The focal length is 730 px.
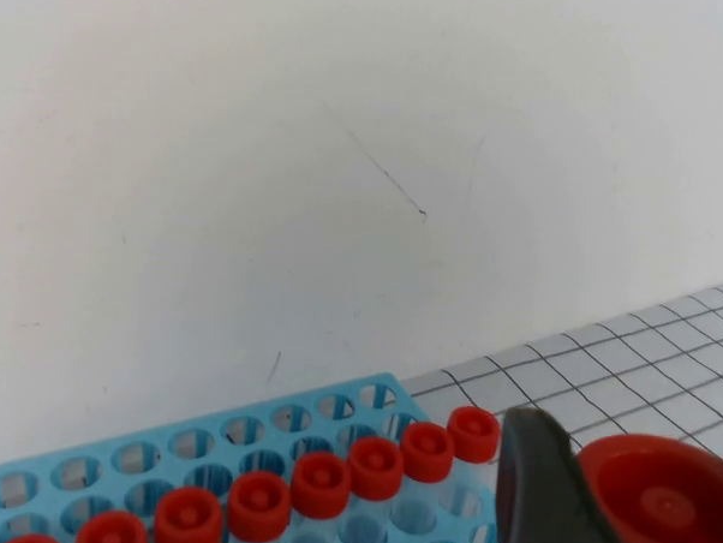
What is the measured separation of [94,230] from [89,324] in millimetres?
60

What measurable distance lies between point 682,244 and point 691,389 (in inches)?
5.77

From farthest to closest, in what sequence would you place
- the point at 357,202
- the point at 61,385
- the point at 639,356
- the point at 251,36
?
the point at 639,356
the point at 357,202
the point at 61,385
the point at 251,36

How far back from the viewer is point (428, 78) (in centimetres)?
45.9

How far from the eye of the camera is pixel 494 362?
639mm

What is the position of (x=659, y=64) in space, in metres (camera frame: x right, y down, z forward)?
(0.229, -0.159, 0.568)

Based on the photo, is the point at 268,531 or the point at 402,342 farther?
the point at 402,342

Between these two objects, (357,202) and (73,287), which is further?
(357,202)

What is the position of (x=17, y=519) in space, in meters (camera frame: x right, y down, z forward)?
(-0.175, 0.126, 0.374)

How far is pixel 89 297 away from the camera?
0.412m

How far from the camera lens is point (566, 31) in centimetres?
50.0

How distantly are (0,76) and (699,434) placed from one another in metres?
0.562

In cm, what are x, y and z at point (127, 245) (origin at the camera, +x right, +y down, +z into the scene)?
(-13.0, -1.4, 40.8)

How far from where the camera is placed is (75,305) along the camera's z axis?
40.9 cm

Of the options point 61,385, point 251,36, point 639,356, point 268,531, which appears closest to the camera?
point 268,531

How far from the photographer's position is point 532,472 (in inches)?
3.59

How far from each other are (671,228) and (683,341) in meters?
0.118

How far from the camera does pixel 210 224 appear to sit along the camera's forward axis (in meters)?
0.428

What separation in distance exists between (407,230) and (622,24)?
212mm

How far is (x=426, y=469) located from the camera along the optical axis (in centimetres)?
36.4

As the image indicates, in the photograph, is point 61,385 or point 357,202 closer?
point 61,385

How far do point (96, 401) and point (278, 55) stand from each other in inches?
9.15

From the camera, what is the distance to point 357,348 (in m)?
0.544
